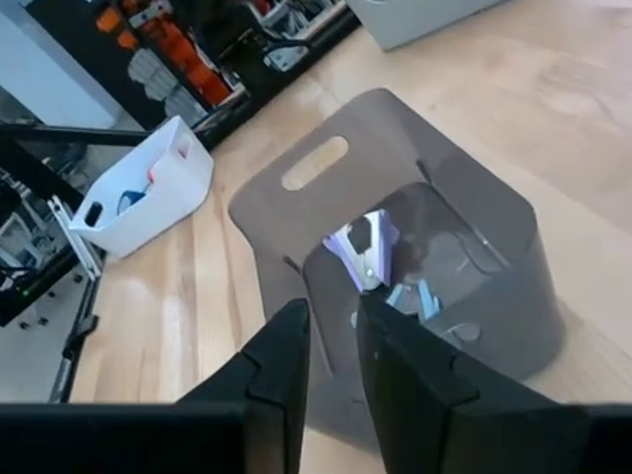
* **further back: pixel 263,144 or pixel 83,112:** Pixel 83,112
* **further back: pixel 320,43 or pixel 432,404:** Pixel 320,43
* **further back: pixel 498,164 or pixel 231,23:** Pixel 231,23
* **camera range to pixel 110,259:** 652 millimetres
